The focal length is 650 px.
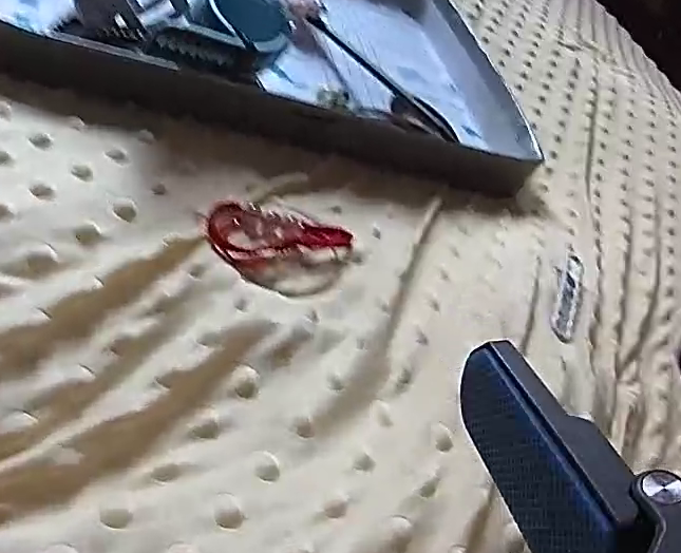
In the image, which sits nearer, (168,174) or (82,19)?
(168,174)

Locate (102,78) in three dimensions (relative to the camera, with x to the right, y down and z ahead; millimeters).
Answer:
(-101, -84, 255)

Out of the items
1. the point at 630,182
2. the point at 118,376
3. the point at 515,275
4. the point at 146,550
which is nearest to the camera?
the point at 146,550

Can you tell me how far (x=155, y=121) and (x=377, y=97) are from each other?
6.59 inches

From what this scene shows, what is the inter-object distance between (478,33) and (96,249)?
43.4 cm

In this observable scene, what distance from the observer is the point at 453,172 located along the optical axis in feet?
1.17

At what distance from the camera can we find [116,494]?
0.15 meters

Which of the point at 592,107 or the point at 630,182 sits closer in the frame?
the point at 630,182

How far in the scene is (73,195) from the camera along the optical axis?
205 mm

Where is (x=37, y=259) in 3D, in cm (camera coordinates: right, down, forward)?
(-8.9, -0.3, 17.8)

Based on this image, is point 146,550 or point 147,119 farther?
point 147,119

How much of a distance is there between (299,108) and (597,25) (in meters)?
0.58

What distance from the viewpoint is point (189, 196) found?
243 mm

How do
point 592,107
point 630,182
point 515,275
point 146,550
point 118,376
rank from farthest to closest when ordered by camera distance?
point 592,107 > point 630,182 > point 515,275 > point 118,376 > point 146,550

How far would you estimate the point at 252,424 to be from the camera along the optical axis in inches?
7.63

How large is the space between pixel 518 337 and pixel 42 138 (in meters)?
0.20

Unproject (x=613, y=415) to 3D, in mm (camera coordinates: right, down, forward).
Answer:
(125, 65, 272)

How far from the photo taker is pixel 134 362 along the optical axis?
0.18 meters

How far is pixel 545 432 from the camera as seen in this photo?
0.10 metres

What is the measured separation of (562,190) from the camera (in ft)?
1.36

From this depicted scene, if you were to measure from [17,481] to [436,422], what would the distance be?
0.14 m

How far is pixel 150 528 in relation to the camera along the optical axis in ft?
0.50

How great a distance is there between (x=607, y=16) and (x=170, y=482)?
866mm
